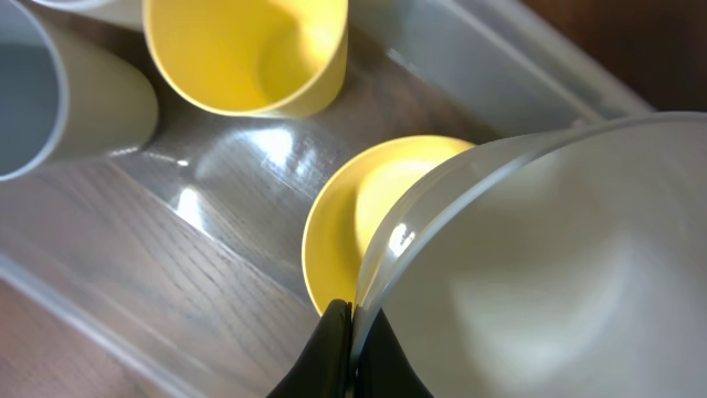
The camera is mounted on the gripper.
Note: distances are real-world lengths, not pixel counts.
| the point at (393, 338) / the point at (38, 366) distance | 0.311 meters |
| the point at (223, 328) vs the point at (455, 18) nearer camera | the point at (455, 18) |
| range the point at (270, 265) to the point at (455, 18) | 0.189 meters |
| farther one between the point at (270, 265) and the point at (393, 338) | the point at (270, 265) |
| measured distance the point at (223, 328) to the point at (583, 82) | 0.275 meters |
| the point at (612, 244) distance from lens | 0.120 meters |
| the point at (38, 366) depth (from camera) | 0.256 meters |
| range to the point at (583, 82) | 0.208 meters |
